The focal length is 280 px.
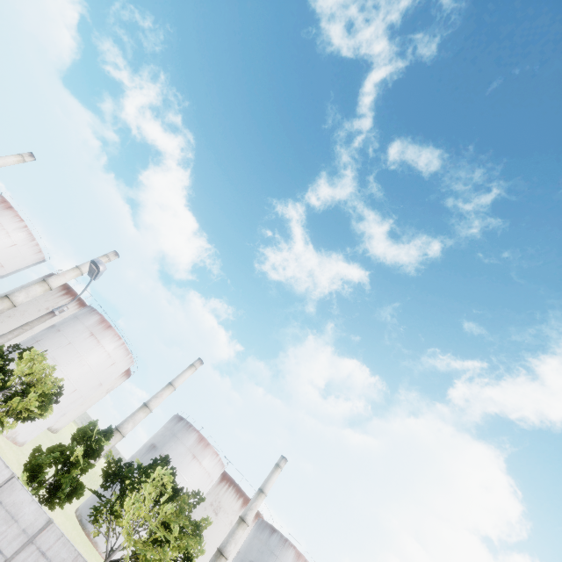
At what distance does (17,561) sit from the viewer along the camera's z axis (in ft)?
44.4

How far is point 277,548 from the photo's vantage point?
46375mm

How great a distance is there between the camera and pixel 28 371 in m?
18.8

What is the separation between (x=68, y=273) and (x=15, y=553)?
41.2 meters

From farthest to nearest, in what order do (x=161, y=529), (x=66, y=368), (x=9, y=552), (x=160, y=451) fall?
(x=160, y=451) → (x=66, y=368) → (x=161, y=529) → (x=9, y=552)

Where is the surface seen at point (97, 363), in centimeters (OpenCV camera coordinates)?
(-2853, 1279, 4378)

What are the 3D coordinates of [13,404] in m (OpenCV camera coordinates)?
(-16.59, 7.66, 17.44)

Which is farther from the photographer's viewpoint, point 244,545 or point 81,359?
point 244,545

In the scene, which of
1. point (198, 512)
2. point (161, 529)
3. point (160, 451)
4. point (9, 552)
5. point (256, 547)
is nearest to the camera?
point (9, 552)

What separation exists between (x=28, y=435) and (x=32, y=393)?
1282 inches

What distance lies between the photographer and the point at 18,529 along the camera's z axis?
13.9m

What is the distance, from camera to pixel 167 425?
48.3 metres

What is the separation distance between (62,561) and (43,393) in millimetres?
9939

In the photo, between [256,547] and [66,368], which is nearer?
[66,368]

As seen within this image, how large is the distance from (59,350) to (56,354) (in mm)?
551

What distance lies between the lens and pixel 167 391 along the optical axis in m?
47.6

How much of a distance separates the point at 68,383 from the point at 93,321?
9.37 metres

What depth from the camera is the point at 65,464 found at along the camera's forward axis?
62.5 ft

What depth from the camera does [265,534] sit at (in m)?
48.4

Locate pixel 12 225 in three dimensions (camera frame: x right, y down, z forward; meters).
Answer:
(-43.02, -8.94, 45.06)

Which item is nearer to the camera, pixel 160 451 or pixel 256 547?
pixel 160 451

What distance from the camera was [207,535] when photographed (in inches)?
2763

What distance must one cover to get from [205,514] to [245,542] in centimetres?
2914
